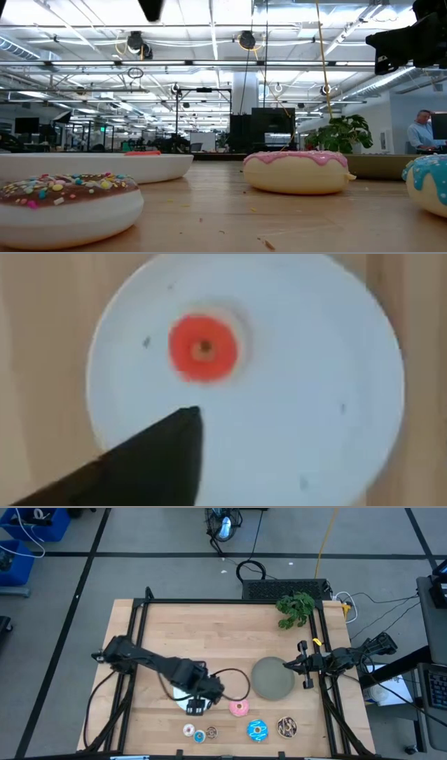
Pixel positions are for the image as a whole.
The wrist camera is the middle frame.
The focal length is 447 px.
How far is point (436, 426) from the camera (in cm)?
30.7
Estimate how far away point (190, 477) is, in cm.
9.4
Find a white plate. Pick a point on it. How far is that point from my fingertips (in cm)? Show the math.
Where the fingertips would meet: at (322, 415), depth ≈ 11.0 cm
White plate: at (318, 444), depth ≈ 29.7 cm
Ahead = object depth − fingertip depth = 29.7 − 11.0 = 18.7 cm
Right of the fingertips ≈ 1.5 cm
Down from the fingertips ≈ 5.2 cm
Straight-line distance = √(ahead² + right² + down²) = √(18.7² + 1.5² + 5.2²) = 19.5 cm
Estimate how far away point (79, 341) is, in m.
0.297
